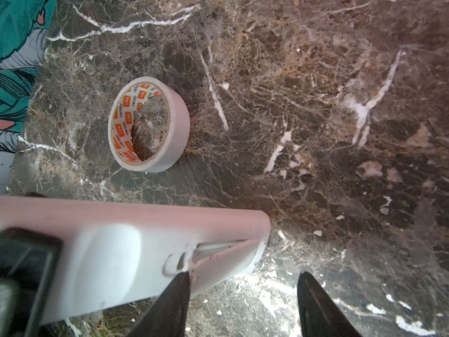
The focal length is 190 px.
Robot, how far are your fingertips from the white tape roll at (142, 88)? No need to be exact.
Close to 20 centimeters.
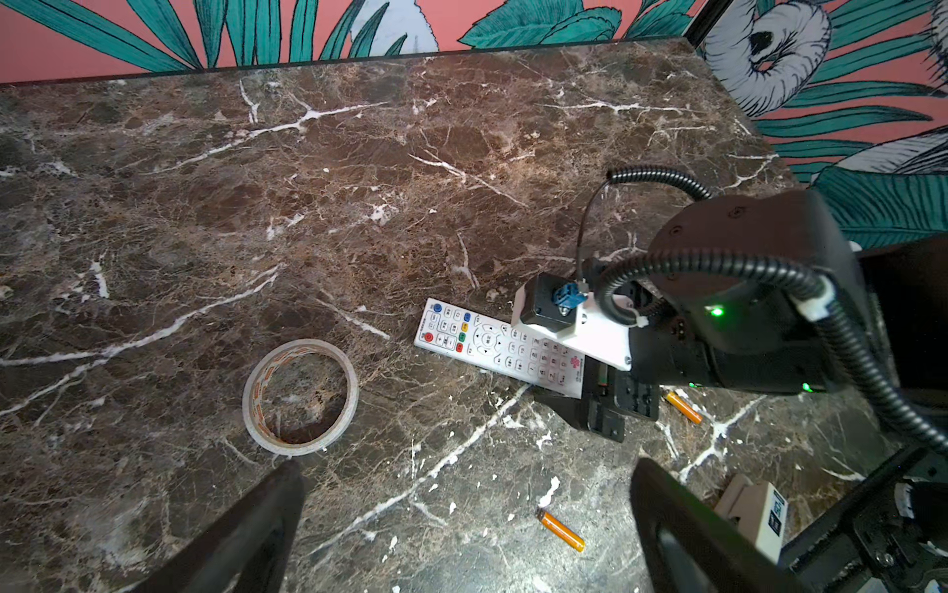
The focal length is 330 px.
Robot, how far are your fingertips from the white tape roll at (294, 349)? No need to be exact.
Close to 26 centimeters.
